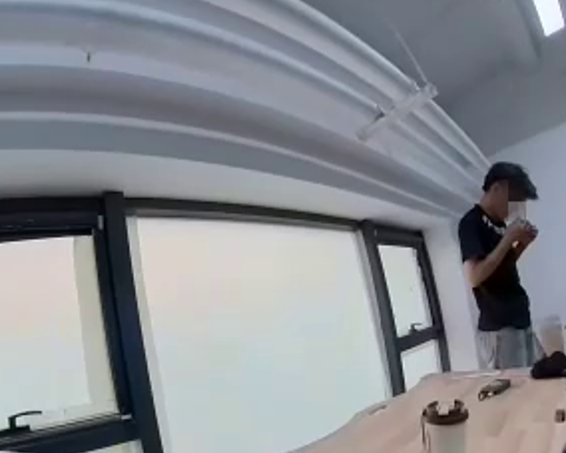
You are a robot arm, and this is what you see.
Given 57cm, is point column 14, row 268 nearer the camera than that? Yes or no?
No.
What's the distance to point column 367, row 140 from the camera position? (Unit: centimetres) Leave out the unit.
174.1
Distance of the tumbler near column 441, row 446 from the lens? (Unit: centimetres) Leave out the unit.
46.6
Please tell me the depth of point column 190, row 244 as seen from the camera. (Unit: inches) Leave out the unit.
53.0
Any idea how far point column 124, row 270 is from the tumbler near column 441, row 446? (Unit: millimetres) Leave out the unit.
1081
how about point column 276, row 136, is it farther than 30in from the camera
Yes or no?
Yes.
